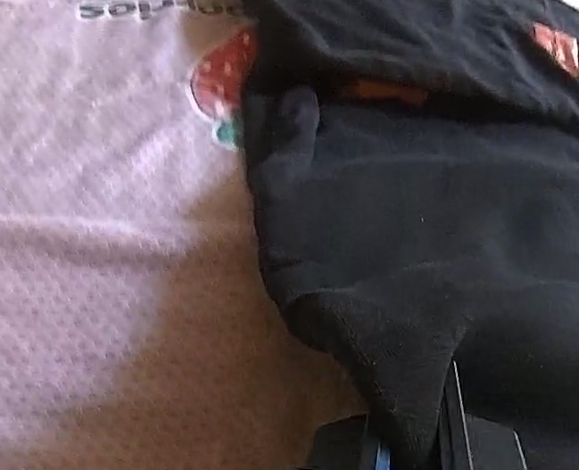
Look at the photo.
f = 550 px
How far apart are the surface at (309, 276) and the surface at (281, 333) in real space, point to point?
(A) 10 mm
(B) 23 mm
=> (B)
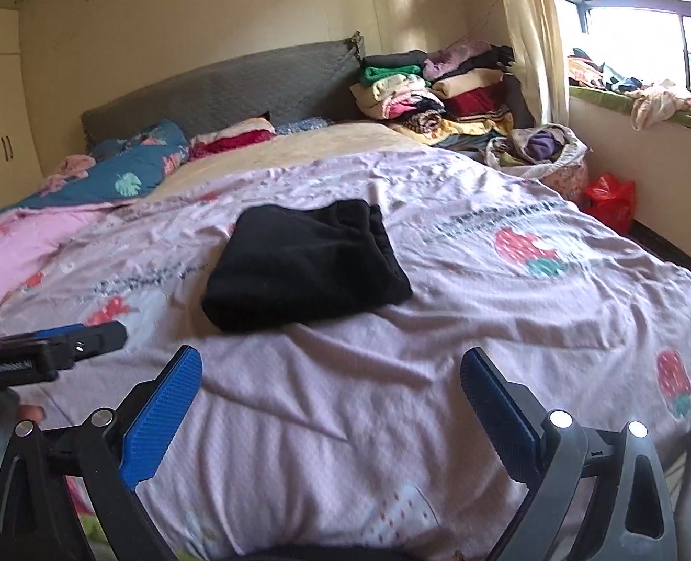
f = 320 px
How far apart are the surface at (577, 203) and the surface at (489, 310) in real space, point to point?
(A) 1412 mm
(B) 964 mm
=> (A)
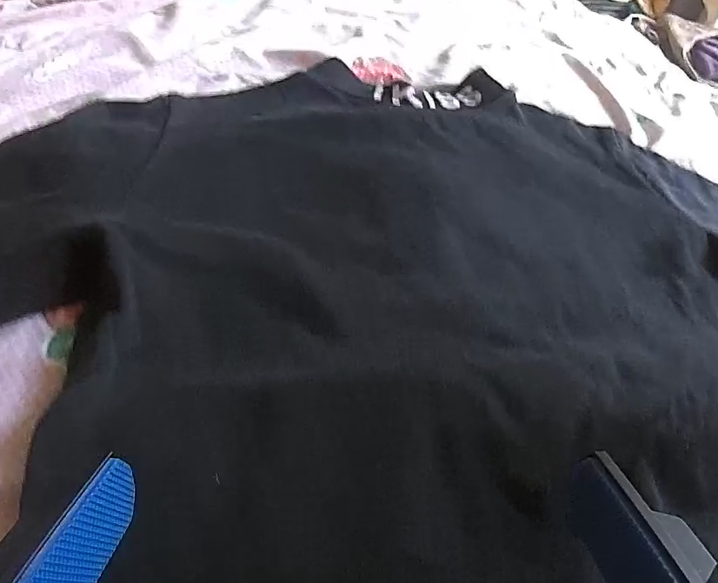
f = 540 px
How far apart are the surface at (372, 559) and the surface at (402, 566) in real space, point to point?
=> 11 mm
